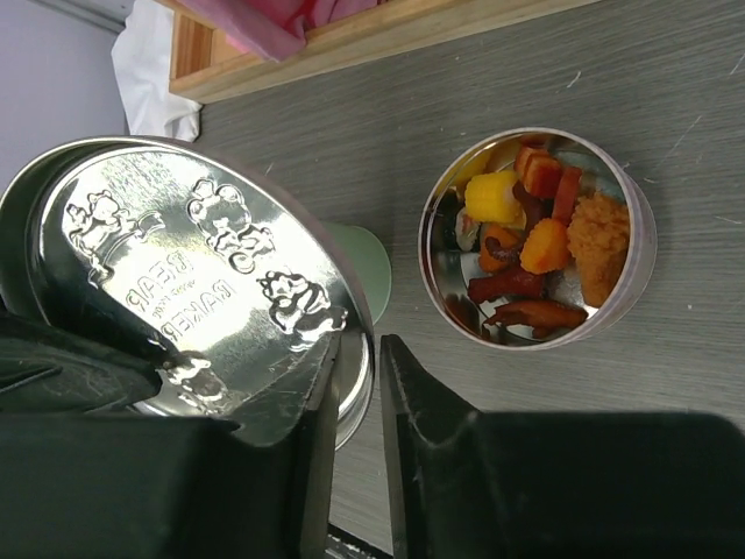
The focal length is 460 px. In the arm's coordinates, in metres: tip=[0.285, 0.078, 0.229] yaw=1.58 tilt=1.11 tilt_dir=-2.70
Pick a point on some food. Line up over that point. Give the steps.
Food: at (544, 255)
Spot straight below the gripper: (360, 339)
Gap right in the picture ~ 0.003 m
Gap up in the picture ~ 0.045 m
Picture right, in the arm's axes = (cos(yaw), sin(yaw)) = (cos(1.58), sin(1.58)) = (-0.009, 1.000)
Picture up, in the arm's axes = (-sin(yaw), cos(yaw)) = (-1.000, -0.009)
Move = gap right * picture right + gap up * picture up = 0.003 * (-0.009, 1.000) + 0.045 * (-1.000, -0.009) = (-0.045, 0.003) m
Goal = tip + move = (0.285, 0.078) + (-0.045, 0.003) = (0.240, 0.081) m
Length of the move = sqrt((-0.045)**2 + 0.003**2) = 0.045 m
Lined up to begin with (within 0.02 m)? 0.045 >= 0.02, so no
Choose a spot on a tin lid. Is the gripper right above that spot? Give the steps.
Tin lid: at (194, 255)
Spot straight below the gripper: (360, 339)
Gap right in the picture ~ -0.045 m
Gap up in the picture ~ 0.027 m
Picture right, in the arm's axes = (cos(yaw), sin(yaw)) = (cos(1.58), sin(1.58)) = (-0.009, 1.000)
Picture up, in the arm's axes = (-sin(yaw), cos(yaw)) = (-1.000, -0.009)
Move = gap right * picture right + gap up * picture up = -0.045 * (-0.009, 1.000) + 0.027 * (-1.000, -0.009) = (-0.027, -0.045) m
Goal = tip + move = (0.285, 0.078) + (-0.027, -0.045) = (0.258, 0.033) m
Length of the move = sqrt((-0.027)**2 + (-0.045)**2) = 0.052 m
Lined up (within 0.02 m)? 0.052 >= 0.02, so no
